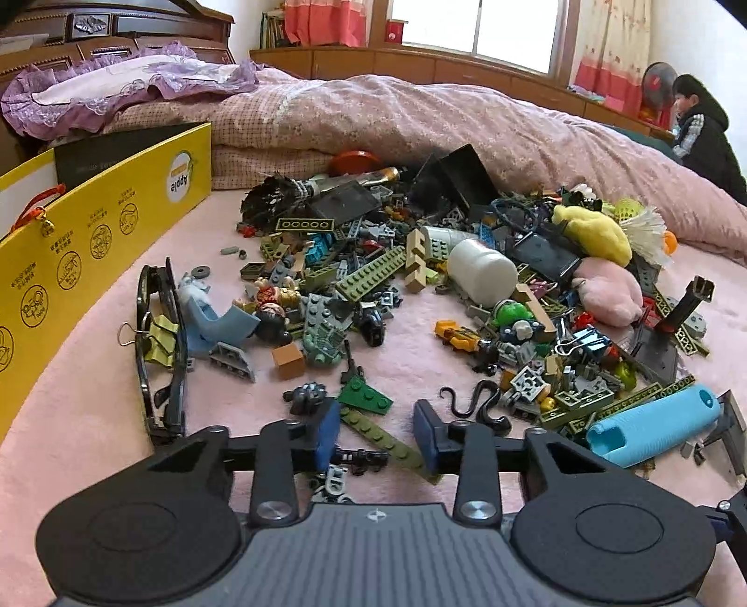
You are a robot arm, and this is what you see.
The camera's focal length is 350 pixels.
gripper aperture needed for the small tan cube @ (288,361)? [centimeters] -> About 1.5 centimeters across.
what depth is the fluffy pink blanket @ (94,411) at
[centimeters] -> The depth is 13.8 centimeters.
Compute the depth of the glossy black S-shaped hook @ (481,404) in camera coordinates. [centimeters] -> The depth is 17.7 centimeters.
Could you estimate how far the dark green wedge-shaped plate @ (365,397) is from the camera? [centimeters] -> It's 16.6 centimeters away.
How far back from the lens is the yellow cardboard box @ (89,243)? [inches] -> That's 7.2 inches.
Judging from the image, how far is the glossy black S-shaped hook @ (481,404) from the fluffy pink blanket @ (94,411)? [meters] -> Close to 0.213 meters.
